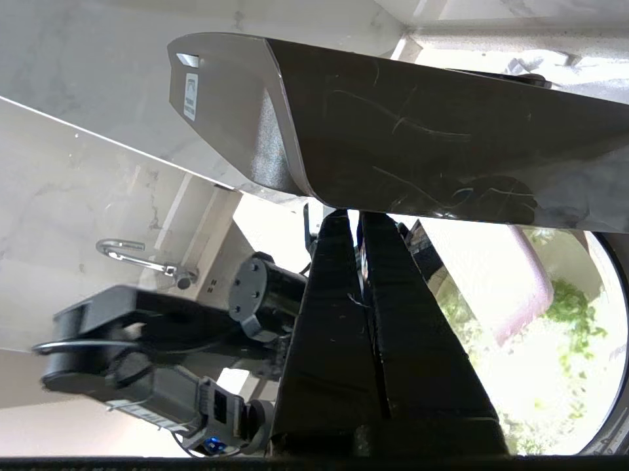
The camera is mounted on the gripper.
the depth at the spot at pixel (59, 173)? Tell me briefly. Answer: The camera is separated from the spot at pixel (59, 173) by 1.21 metres.
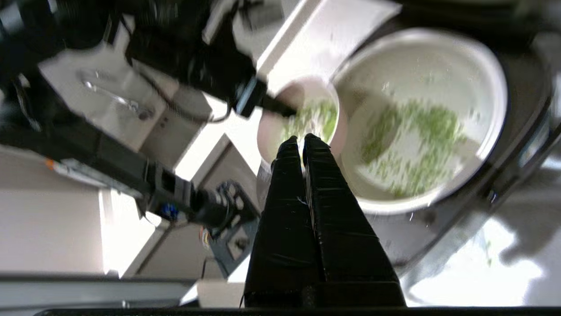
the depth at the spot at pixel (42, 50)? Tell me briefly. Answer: The camera is separated from the spot at pixel (42, 50) by 0.29 metres.
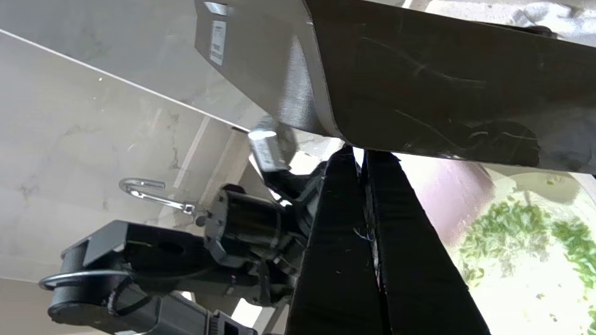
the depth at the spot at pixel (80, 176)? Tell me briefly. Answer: The camera is separated from the spot at pixel (80, 176) by 1.32 metres.
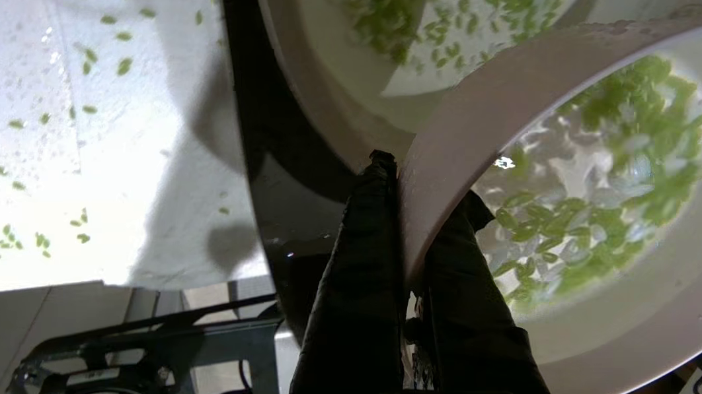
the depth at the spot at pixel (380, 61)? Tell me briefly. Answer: The camera is separated from the spot at pixel (380, 61) by 0.26 metres.
